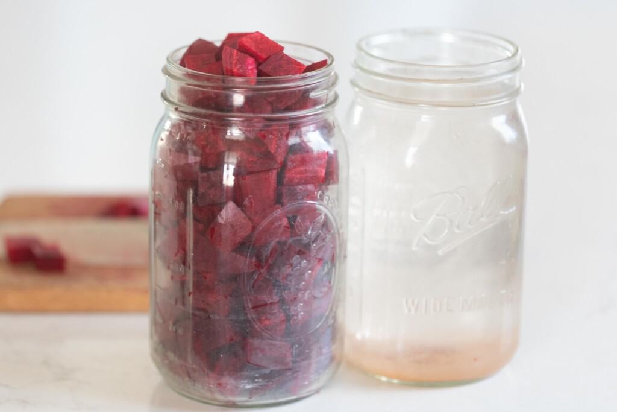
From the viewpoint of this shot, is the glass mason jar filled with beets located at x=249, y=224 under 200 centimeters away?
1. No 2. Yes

2. Yes

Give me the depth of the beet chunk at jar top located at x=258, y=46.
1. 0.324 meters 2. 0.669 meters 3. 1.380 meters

2. 0.669 meters

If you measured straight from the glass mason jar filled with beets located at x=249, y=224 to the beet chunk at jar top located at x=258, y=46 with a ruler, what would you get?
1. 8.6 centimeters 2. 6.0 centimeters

1. 8.6 centimeters

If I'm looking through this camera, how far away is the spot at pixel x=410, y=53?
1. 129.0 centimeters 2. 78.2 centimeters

2. 78.2 centimeters

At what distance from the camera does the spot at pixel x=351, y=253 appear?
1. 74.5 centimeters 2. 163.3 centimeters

1. 74.5 centimeters

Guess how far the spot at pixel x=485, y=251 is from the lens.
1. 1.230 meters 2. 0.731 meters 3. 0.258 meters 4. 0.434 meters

2. 0.731 meters

